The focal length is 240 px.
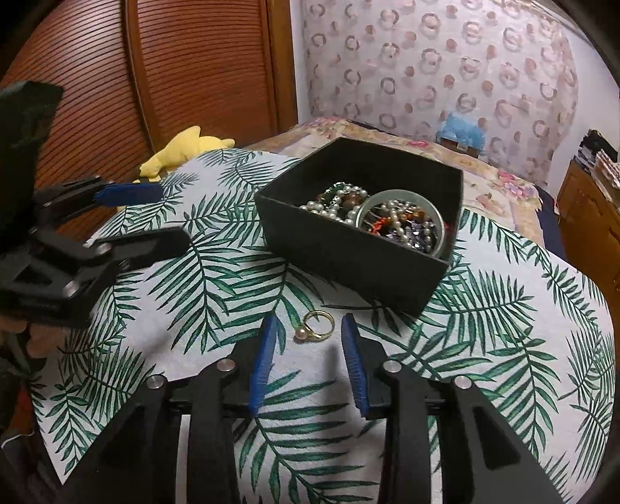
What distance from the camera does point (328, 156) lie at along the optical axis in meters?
0.212

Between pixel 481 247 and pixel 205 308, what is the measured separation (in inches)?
9.76

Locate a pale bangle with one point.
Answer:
(403, 217)

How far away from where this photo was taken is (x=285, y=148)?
95.5 centimetres

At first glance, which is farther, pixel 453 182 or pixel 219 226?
pixel 219 226

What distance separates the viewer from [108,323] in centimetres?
15.4

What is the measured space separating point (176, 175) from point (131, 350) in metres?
0.293

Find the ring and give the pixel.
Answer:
(316, 327)

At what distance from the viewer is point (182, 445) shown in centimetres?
9.6

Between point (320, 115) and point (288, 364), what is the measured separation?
236.3 cm

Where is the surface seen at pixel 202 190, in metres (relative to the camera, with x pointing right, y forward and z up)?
(-0.140, 0.281, 0.093)

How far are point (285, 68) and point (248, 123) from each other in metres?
1.146

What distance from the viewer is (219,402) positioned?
0.061 meters

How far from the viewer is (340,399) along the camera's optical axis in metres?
0.118

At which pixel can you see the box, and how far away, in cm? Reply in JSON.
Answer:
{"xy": [349, 264], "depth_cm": 14.7}

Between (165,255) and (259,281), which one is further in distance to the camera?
(259,281)

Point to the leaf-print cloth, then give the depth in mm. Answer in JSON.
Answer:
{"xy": [233, 271], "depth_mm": 186}

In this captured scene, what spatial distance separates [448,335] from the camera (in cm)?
13.5

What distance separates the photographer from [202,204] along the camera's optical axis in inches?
10.16

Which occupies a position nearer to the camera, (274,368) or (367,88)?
(274,368)

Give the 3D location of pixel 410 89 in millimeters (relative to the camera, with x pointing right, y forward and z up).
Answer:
(798, 1378, 1341)
